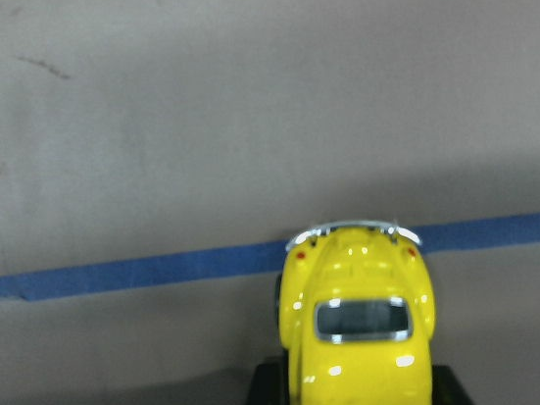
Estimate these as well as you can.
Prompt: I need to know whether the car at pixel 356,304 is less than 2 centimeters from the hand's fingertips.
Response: no

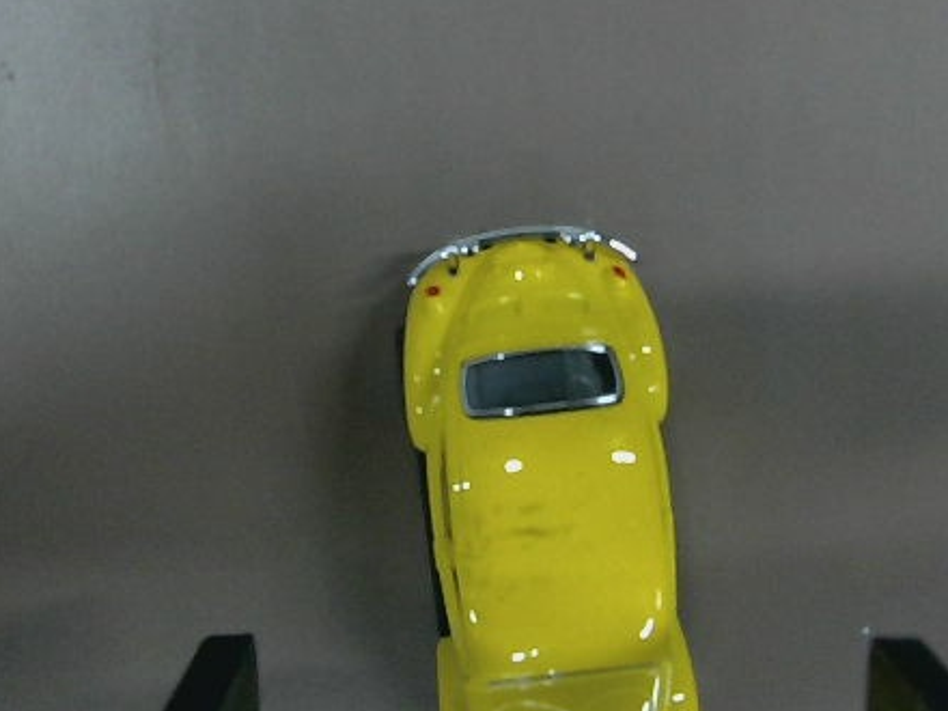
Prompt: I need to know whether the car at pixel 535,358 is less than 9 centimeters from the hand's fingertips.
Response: yes

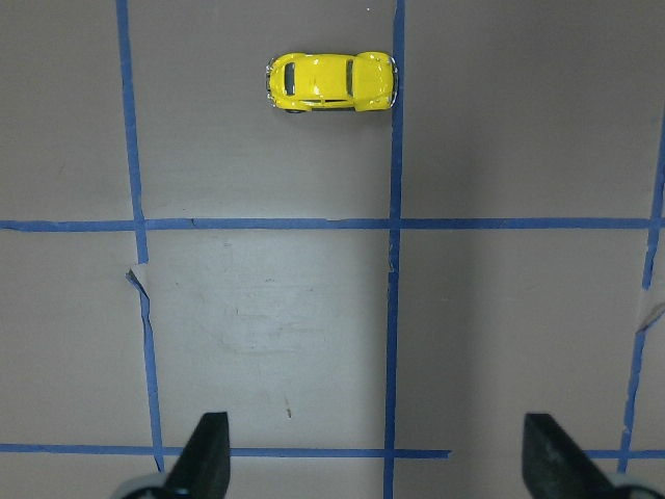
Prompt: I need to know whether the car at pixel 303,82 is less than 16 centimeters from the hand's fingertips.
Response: no

